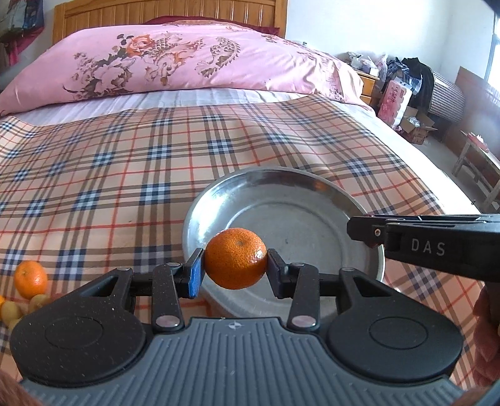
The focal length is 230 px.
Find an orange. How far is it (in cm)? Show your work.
Position in the image: (235, 258)
Opposite edges: (235, 228), (235, 289)
Apparent span = 289 − 228 = 61 px
Real span ≈ 3.7 cm
Distance = focal length × real span / apparent span = 230 × 3.7 / 61 = 14.0 cm
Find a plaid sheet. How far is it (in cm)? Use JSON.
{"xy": [97, 195], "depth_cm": 27.3}
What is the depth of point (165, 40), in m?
0.617
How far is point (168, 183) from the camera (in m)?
0.302
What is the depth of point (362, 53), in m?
1.781
